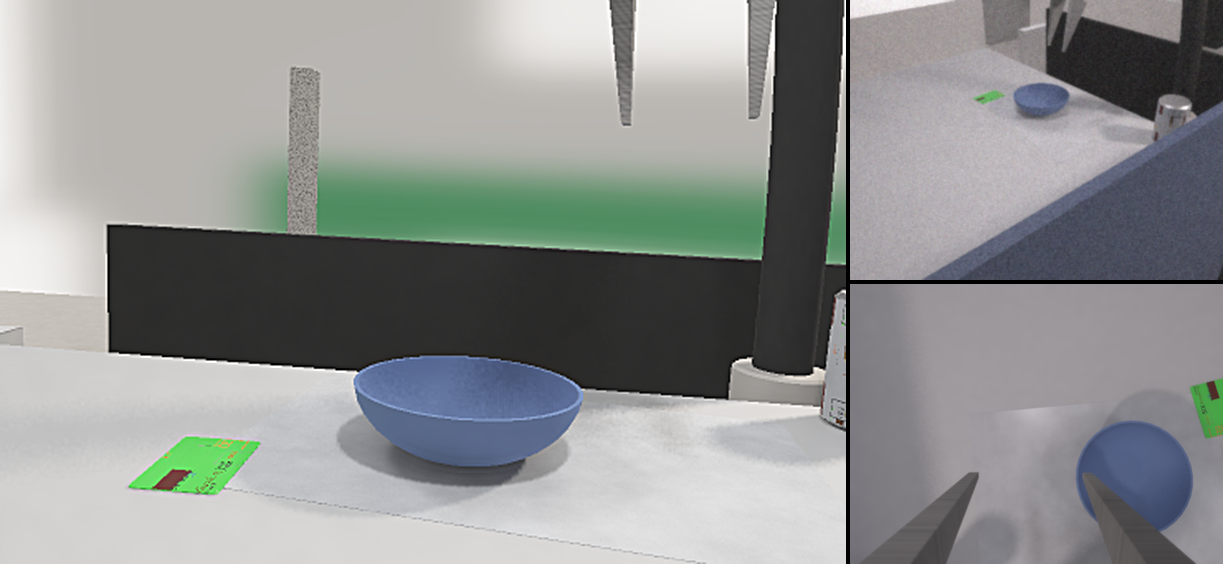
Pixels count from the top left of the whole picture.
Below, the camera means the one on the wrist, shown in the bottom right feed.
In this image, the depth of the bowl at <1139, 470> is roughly 13 inches.
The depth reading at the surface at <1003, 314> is 15 inches.
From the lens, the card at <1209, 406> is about 14 inches away.
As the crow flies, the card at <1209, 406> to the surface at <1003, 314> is 15 inches.
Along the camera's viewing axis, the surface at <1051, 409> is 14 inches out.
